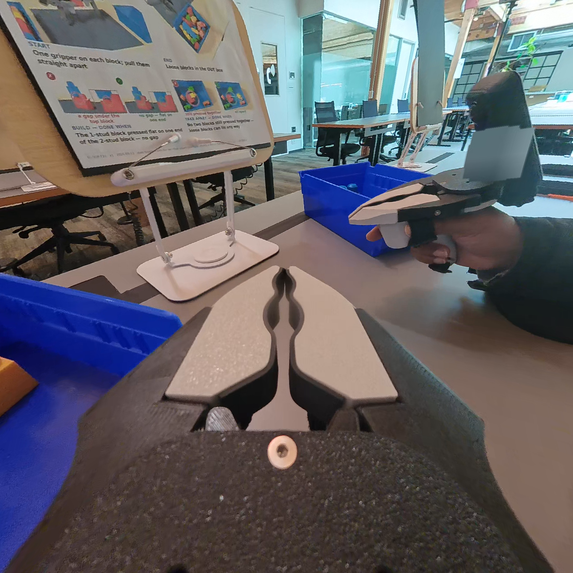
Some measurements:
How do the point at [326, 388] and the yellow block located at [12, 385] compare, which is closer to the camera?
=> the point at [326, 388]
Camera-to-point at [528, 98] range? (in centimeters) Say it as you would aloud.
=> four hundred fifty-eight centimetres
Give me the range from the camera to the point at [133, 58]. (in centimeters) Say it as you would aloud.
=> twenty-nine centimetres
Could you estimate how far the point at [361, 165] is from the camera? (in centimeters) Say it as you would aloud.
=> sixty-three centimetres
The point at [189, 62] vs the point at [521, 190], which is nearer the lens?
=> the point at [521, 190]
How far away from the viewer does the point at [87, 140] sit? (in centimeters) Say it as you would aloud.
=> twenty-seven centimetres
